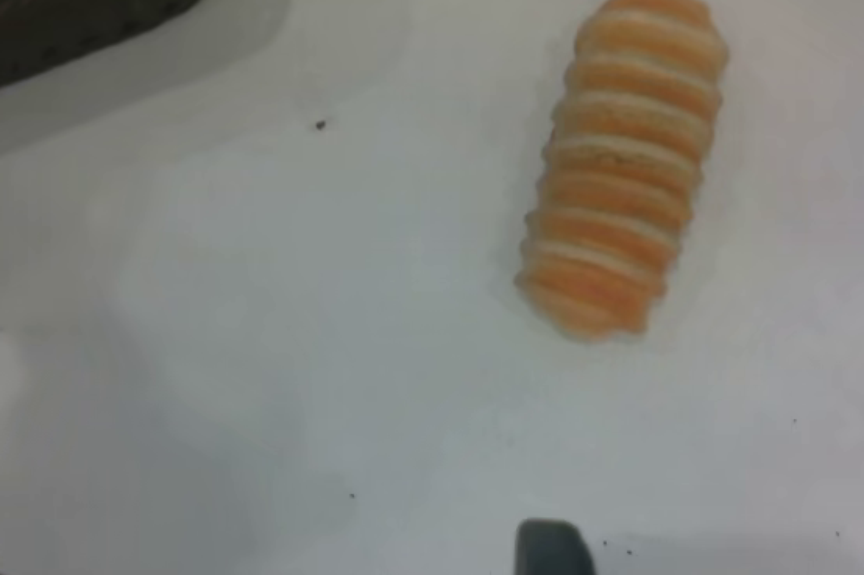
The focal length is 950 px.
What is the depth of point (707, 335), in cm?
39.5
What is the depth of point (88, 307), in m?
0.454
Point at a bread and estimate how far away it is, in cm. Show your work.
Location: (627, 158)
Opposite edges: (547, 143), (701, 183)
Apparent size = sqrt((701 - 547)^2 + (183 - 143)^2) = 159 px
True size: about 6.3 cm
Distance = focal length * true size / apparent size = 950 * 6.3 / 159 = 37.6 cm
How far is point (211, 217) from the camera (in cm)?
45.2
